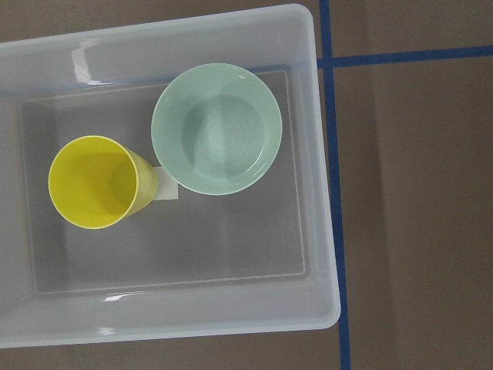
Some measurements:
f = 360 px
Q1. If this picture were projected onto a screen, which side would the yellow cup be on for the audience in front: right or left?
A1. Left.

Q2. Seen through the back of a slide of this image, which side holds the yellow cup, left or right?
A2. Right.

